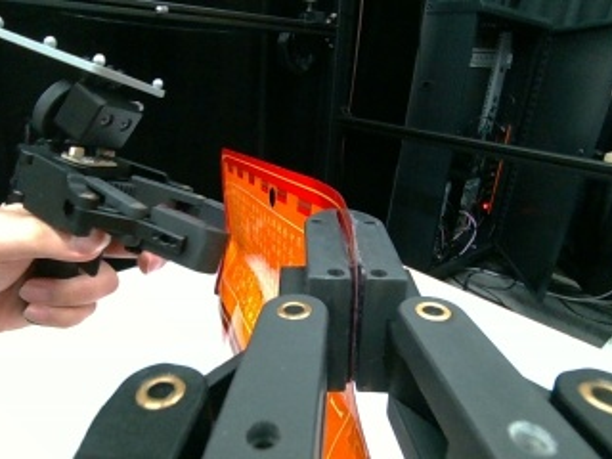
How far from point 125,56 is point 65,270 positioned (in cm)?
103.6

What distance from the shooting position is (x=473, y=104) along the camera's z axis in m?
1.91

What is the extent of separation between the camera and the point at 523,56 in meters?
1.85

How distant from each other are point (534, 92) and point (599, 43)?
0.45m

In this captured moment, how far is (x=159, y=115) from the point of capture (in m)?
1.21

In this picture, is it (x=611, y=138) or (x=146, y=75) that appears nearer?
(x=146, y=75)

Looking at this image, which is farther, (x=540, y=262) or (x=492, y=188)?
(x=492, y=188)

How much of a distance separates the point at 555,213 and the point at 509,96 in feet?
2.17

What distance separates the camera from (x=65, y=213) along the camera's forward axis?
0.20 m

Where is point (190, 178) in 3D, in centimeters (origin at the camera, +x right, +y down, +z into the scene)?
(-37.2, -16.3, 133.5)

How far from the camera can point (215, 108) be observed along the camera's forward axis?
1329 mm

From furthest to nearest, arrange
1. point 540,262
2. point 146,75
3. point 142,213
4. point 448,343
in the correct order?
point 540,262 → point 146,75 → point 142,213 → point 448,343

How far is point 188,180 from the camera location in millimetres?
1329

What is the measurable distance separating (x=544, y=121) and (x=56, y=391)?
6.384 feet

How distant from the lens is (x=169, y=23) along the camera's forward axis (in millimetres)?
1124

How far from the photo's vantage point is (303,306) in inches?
2.87

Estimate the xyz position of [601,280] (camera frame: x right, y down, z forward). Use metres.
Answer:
(1.303, 0.224, 1.830)
